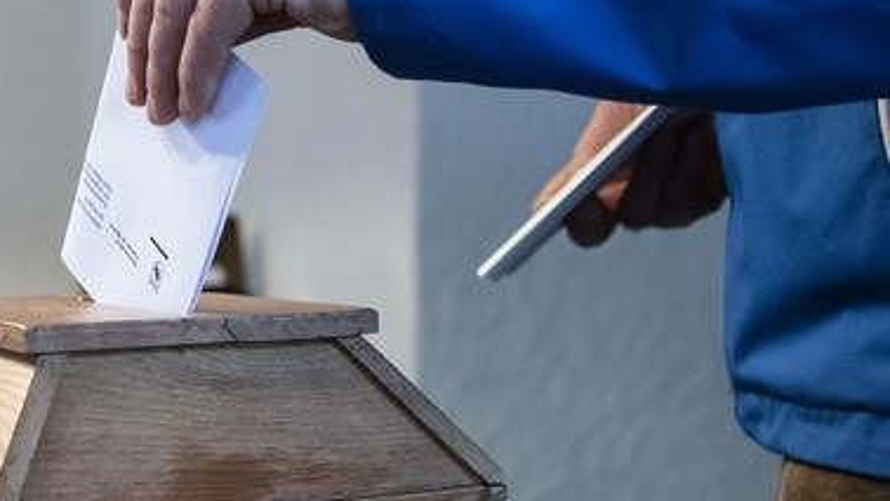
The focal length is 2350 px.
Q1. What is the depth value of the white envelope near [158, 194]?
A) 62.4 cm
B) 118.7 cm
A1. B) 118.7 cm

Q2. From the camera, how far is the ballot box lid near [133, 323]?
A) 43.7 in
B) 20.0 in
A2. A) 43.7 in

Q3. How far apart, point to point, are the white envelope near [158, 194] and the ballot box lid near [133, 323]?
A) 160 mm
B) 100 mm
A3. B) 100 mm

